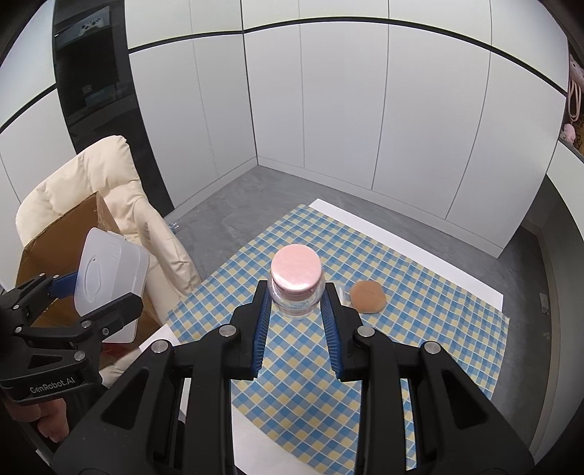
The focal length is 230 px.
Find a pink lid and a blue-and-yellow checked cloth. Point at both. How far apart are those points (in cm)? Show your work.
Pink lid: at (296, 268), depth ≈ 9.3 cm
Blue-and-yellow checked cloth: at (296, 401), depth ≈ 25.6 cm
Gap across the image ≈ 23.2 cm
Depth gap = 25.6 - 9.3 = 16.3 cm
Straight-line distance = √(gap across the image² + depth gap²) = √(23.2² + 16.3²) = 28.4 cm
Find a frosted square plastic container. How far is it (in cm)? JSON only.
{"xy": [114, 264], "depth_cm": 11.4}
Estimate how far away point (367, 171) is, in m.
1.199
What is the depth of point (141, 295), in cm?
12.5
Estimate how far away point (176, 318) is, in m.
0.354
